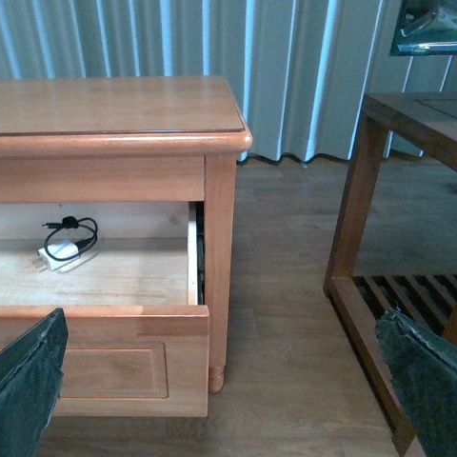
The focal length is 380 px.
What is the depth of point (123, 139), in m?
0.429
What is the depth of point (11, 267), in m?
0.547
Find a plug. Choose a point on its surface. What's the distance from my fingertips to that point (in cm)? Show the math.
Where the fingertips would meet: pixel (215, 318), depth ≈ 10.0 cm
Plug: pixel (63, 249), depth ≈ 56.0 cm
Forward = object depth − fingertip depth = 56.0 − 10.0 = 46.0 cm
Right of the fingertips ≈ -18.9 cm
Down from the fingertips ≈ 0.2 cm
Total distance = √(forward² + right² + down²) = √(46.0² + (-18.9)² + 0.2²) = 49.7 cm
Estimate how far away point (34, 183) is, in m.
0.467
